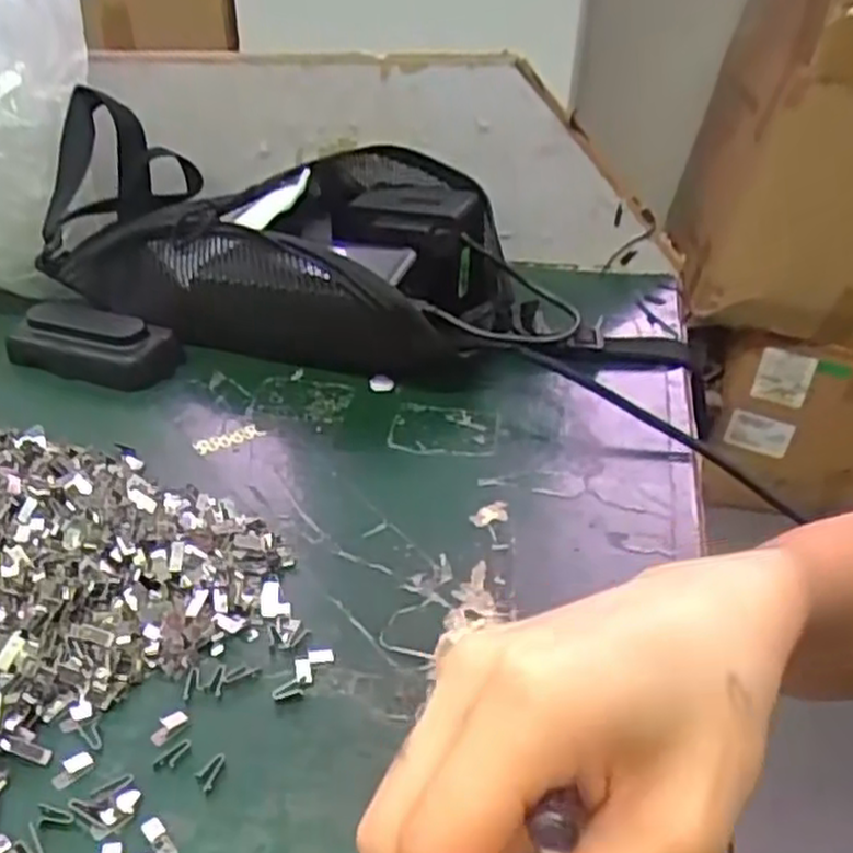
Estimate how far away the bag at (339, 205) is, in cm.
53.5
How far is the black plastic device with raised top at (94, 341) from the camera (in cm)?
51.4
